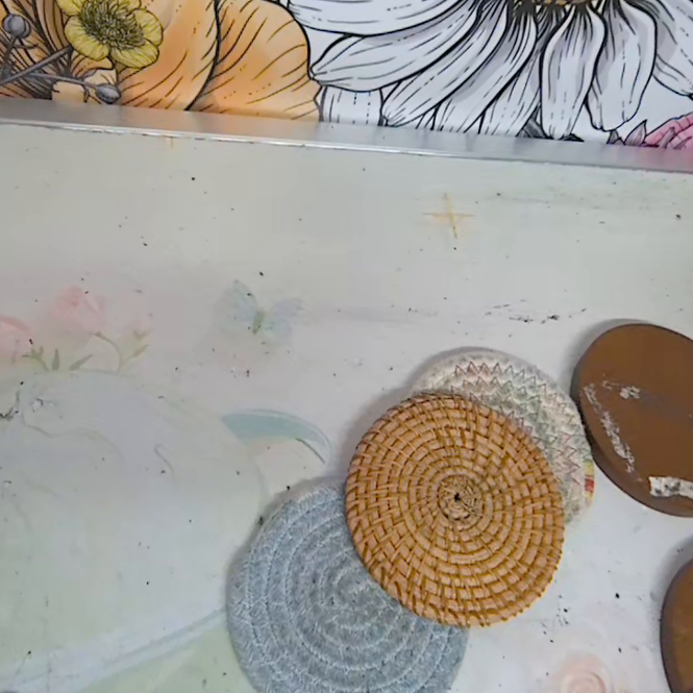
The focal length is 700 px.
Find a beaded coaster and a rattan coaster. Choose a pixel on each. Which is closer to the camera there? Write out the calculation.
Beaded coaster: at (528, 395), depth ≈ 38.9 cm
Rattan coaster: at (451, 508), depth ≈ 33.9 cm
Comparison: 33.9 < 38.9
Answer: rattan coaster
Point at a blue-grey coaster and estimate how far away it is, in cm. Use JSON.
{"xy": [331, 634], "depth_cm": 30.6}
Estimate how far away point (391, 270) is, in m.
0.42
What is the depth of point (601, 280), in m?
0.46
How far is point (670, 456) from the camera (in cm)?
38.1
